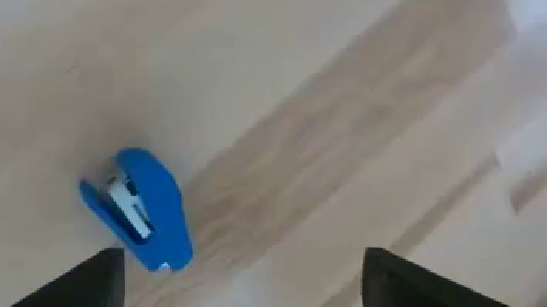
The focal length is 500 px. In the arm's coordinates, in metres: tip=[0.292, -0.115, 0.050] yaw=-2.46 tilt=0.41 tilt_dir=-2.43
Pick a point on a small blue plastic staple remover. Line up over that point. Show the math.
Small blue plastic staple remover: pixel (139, 210)
Going straight down, the gripper lands at: (176, 201)
Error right in the image ≈ -0.010 m
Error up in the image ≈ -0.002 m
Image right, in the arm's axes = (cos(yaw), sin(yaw)) = (cos(-2.46), sin(-2.46)) = (-0.777, -0.630)
Image up, in the arm's axes = (-sin(yaw), cos(yaw)) = (0.630, -0.777)
Move = error right × image right + error up × image up = -0.010 × (-0.777, -0.630) + (-0.002) × (0.630, -0.777) = (0.007, 0.008) m
Target = tip + move = (0.292, -0.115) + (0.007, 0.008) = (0.299, -0.107) m
Distance to move = √(0.007² + 0.008²) = 0.011 m
Lined up to begin with (within 0.02 m)? 0.011 < 0.02, so yes
